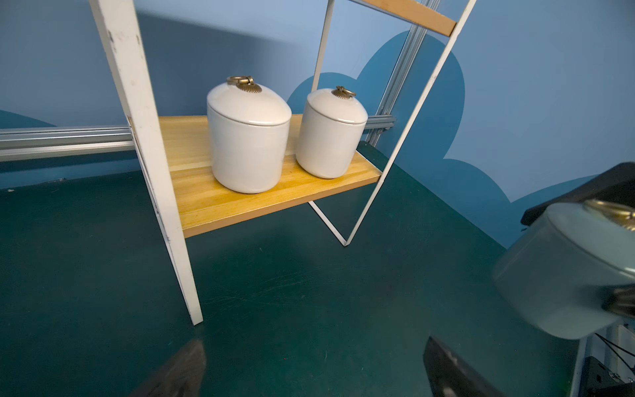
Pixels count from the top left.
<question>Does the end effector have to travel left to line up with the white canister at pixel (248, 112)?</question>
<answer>yes</answer>
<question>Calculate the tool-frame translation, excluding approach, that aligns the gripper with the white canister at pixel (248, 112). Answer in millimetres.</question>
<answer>53 to the left; 77 up</answer>
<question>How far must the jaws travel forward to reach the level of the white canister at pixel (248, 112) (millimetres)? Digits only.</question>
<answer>132</answer>
